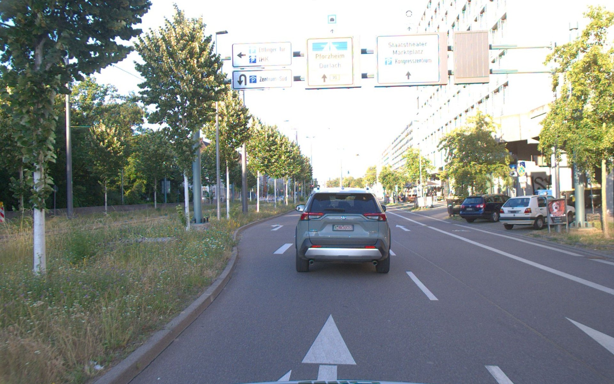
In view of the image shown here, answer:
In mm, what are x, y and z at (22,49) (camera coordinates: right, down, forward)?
(-3954, -1816, 7064)

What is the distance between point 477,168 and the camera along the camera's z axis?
104ft

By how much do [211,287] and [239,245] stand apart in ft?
26.6

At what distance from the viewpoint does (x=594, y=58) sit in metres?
15.8

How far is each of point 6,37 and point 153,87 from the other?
10109mm

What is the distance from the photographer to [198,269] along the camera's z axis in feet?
27.8

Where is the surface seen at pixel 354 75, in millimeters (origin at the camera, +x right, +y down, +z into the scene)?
(1643, -4184, 19987)

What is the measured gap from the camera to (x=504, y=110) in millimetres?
45651

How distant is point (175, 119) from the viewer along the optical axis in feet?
55.8

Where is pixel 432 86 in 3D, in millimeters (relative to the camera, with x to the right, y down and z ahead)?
(4648, -3760, 19968)

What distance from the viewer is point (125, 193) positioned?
7453 centimetres

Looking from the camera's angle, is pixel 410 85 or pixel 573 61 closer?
pixel 573 61

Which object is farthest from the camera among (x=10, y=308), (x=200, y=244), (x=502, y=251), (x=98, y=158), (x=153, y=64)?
(x=98, y=158)

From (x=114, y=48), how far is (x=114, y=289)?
3550 mm

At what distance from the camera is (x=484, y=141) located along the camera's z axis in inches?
1257

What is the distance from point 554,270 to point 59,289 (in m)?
9.43

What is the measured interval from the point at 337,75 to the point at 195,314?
49.3ft

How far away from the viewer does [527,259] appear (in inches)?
502

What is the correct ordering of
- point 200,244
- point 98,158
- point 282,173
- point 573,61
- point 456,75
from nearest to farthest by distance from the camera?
1. point 200,244
2. point 573,61
3. point 456,75
4. point 98,158
5. point 282,173

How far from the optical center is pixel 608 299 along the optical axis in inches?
305

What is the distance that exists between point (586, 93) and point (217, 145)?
15.1 metres

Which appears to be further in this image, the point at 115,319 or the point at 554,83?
the point at 554,83

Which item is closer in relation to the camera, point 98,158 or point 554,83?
point 554,83
